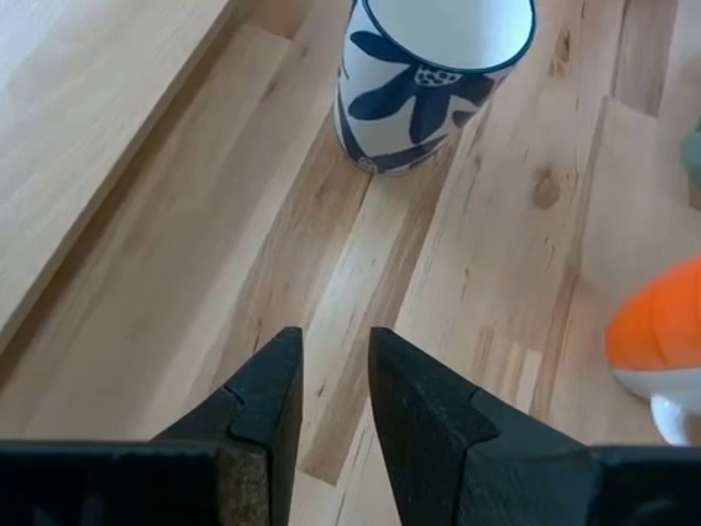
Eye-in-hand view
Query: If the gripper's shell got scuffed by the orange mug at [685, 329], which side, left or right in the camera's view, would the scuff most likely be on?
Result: Right.
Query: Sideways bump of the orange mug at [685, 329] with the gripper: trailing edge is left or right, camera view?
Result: Left.
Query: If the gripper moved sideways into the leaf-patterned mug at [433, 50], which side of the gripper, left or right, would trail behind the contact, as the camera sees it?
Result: Left.
